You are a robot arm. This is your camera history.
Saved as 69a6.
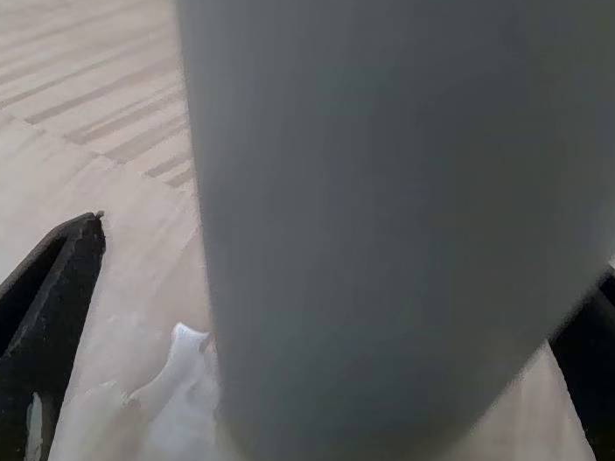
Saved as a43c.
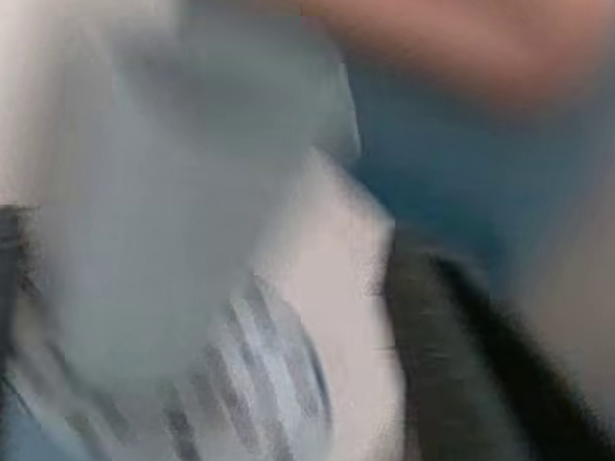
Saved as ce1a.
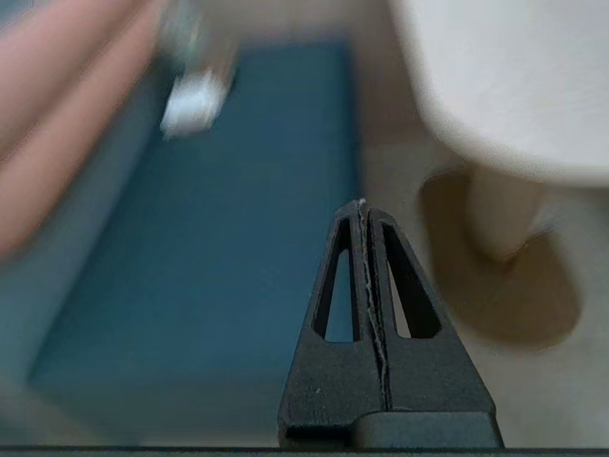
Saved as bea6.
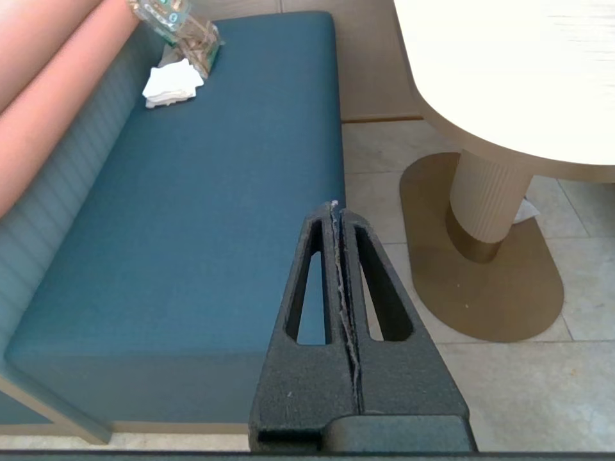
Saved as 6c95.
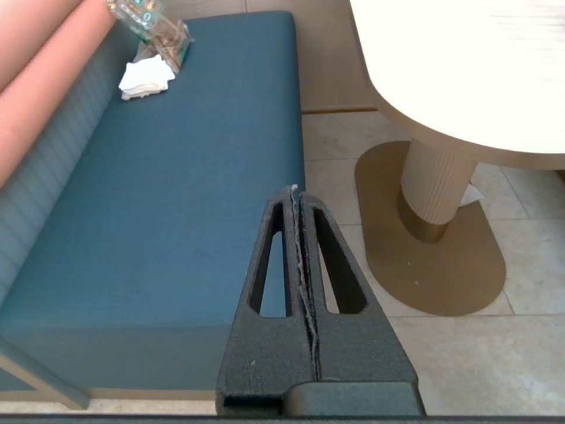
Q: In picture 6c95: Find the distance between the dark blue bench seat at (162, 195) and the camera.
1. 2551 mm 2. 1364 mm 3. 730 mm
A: 3. 730 mm
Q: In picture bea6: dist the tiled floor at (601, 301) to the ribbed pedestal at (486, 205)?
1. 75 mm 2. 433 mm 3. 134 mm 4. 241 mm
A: 2. 433 mm
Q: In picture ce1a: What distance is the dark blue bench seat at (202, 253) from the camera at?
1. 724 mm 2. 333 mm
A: 1. 724 mm
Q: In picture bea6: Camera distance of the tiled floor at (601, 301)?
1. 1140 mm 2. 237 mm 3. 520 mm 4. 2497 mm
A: 1. 1140 mm
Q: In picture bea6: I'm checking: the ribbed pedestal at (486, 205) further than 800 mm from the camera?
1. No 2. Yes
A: 2. Yes
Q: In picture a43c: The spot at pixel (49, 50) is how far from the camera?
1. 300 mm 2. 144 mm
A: 1. 300 mm
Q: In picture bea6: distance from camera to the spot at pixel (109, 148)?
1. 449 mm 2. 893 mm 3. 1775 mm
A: 2. 893 mm
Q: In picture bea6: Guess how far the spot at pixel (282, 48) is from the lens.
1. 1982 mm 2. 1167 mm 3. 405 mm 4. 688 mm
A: 2. 1167 mm
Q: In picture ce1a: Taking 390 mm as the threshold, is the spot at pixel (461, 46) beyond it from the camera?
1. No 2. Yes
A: 2. Yes
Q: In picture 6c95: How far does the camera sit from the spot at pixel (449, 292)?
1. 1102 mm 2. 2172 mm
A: 1. 1102 mm
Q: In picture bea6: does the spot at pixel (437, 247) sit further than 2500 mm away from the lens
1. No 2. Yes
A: 1. No
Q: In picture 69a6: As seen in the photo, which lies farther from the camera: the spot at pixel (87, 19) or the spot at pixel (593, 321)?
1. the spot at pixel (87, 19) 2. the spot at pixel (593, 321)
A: 1. the spot at pixel (87, 19)
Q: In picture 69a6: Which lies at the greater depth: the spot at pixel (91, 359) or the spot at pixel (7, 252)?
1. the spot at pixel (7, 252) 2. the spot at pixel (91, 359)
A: 1. the spot at pixel (7, 252)
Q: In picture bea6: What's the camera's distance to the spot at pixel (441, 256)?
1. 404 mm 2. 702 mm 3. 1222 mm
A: 3. 1222 mm
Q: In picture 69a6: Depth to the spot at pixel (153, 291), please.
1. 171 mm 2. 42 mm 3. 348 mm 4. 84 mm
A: 1. 171 mm
